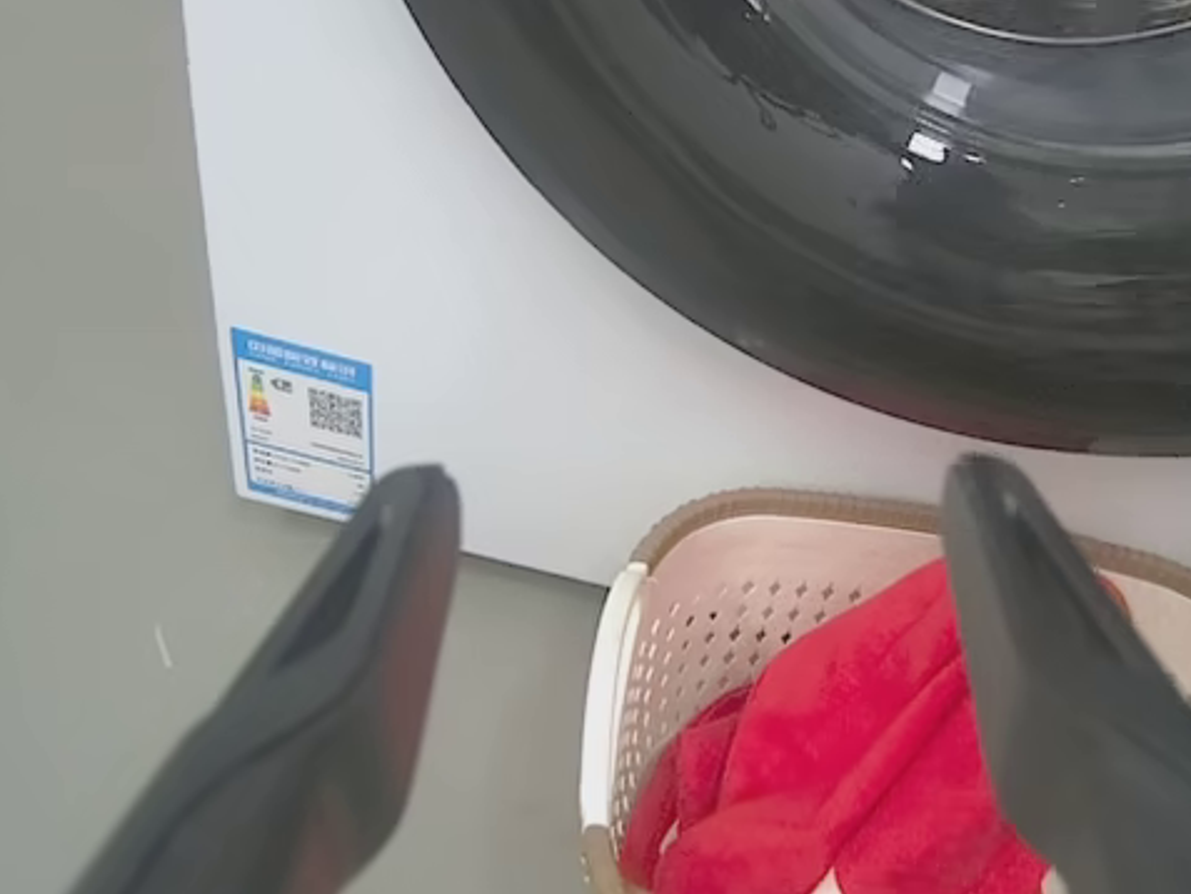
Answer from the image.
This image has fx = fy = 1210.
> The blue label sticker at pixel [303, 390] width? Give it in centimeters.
About 6.8 cm across.
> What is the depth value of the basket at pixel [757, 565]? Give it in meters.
0.547 m or so.
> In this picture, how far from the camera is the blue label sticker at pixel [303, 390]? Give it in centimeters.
Close to 58.6 cm.
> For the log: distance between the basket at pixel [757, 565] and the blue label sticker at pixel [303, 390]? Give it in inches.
Somewhere around 9.3 in.
